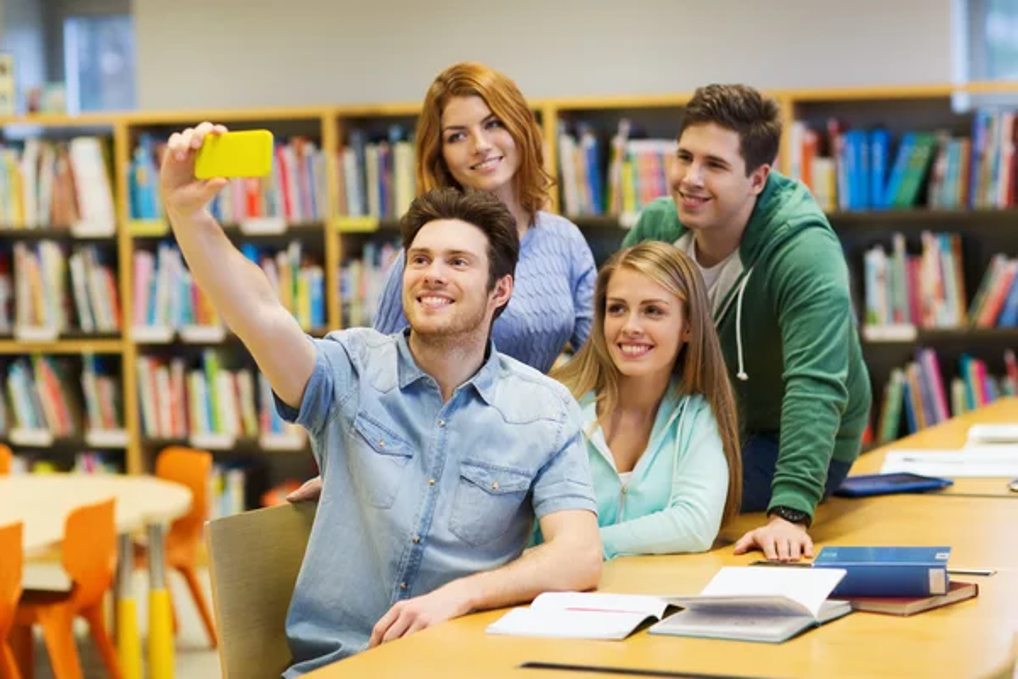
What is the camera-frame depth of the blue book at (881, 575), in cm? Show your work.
Opposite edges: (812, 566), (947, 566)
True size across the line of sight ≈ 20.0 cm
Size in pixels = 947 − 812 = 135 px
Focal length ≈ 1490 px
Depth = focal length × true size / size in pixels = 1490 × 20.0 / 135 = 220.7 cm
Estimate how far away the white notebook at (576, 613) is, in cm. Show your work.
Opposite edges: (501, 616), (663, 615)
True size across the line of sight ≈ 23.2 cm
Size in pixels = √((663 − 501)² + (616 − 615)²) = 162 px
Depth = focal length × true size / size in pixels = 1490 × 23.2 / 162 = 213.4 cm
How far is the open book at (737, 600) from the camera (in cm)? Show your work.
Opposite edges: (669, 602), (851, 606)
True size across the line of sight ≈ 25.5 cm
Size in pixels = √((851 − 669)² + (606 − 602)²) = 182 px
Depth = focal length × true size / size in pixels = 1490 × 25.5 / 182 = 208.8 cm
